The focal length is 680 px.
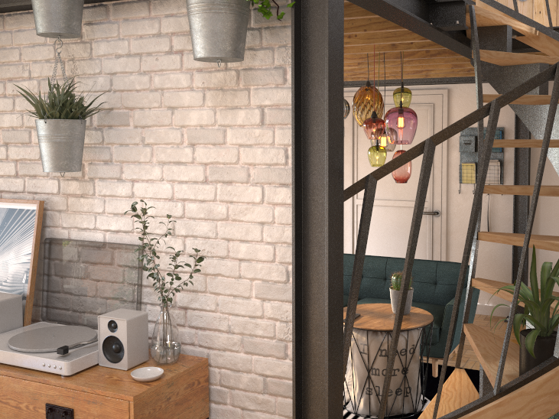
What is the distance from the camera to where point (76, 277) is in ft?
9.62

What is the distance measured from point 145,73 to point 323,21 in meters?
0.80

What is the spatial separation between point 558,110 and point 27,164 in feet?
8.58

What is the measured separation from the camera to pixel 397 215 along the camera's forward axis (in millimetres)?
7187

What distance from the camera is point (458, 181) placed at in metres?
6.85

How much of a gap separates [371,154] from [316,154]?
2278 millimetres

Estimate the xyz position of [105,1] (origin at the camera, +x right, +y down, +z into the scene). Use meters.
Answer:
(-0.70, -0.84, 2.75)

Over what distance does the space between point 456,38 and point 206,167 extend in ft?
6.13

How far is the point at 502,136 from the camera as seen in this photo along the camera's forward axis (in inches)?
259

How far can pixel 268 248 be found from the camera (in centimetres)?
250

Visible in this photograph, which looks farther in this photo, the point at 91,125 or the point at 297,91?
the point at 91,125

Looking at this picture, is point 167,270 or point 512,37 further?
point 512,37

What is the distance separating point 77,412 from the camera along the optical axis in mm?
2386

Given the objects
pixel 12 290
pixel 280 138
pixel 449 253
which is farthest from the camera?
pixel 449 253

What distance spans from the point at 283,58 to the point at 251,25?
0.18 m

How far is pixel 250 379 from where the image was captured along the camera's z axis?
2592 mm

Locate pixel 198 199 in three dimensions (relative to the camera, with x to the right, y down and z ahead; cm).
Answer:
(-31, -4, 263)

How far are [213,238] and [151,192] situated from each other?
0.33 m

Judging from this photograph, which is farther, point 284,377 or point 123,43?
point 123,43

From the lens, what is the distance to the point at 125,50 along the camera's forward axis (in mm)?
2726

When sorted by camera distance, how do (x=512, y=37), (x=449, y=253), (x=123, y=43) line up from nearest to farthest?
(x=123, y=43) < (x=512, y=37) < (x=449, y=253)

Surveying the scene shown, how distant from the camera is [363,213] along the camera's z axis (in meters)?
2.49

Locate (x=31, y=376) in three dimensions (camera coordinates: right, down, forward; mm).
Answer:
(-871, 588, 2480)
